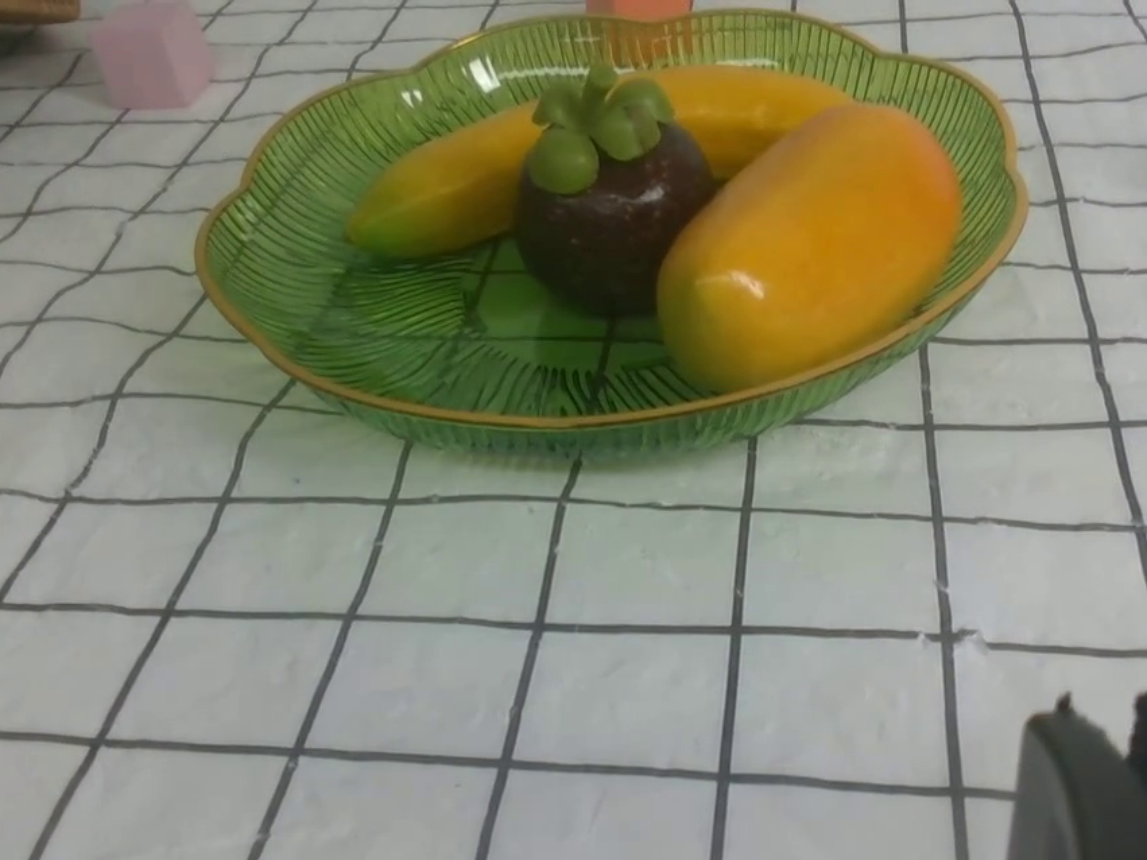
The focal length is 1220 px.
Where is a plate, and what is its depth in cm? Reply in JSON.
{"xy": [437, 345], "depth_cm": 38.7}
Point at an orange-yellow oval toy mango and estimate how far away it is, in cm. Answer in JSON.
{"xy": [808, 258], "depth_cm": 31.0}
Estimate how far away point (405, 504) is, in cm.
33.1
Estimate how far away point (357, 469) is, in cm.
34.4
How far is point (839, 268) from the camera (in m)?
0.313
